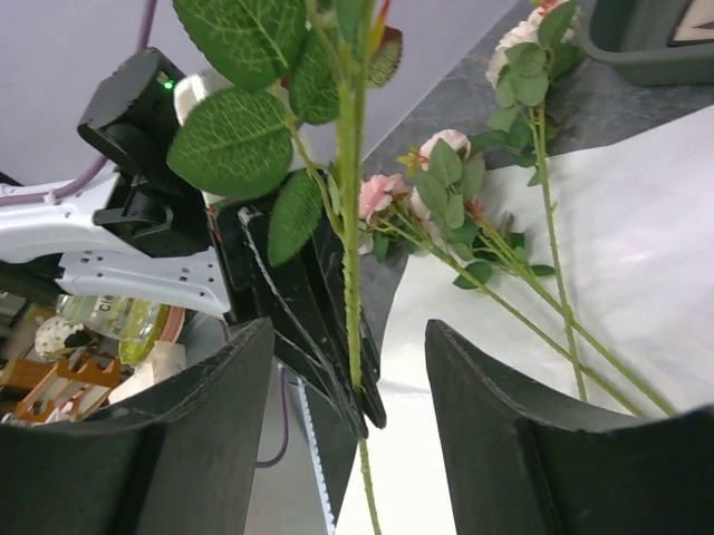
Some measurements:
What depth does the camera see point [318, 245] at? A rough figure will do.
Point [318, 245] sits about 0.21 metres away.
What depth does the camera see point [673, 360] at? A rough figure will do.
Point [673, 360] sits about 0.31 metres away.
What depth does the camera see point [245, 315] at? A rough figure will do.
Point [245, 315] sits about 0.25 metres away.
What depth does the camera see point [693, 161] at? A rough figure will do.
Point [693, 161] sits about 0.36 metres away.
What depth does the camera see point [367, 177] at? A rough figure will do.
Point [367, 177] sits about 0.68 metres away.
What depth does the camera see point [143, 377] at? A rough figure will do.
Point [143, 377] sits about 0.81 metres away.
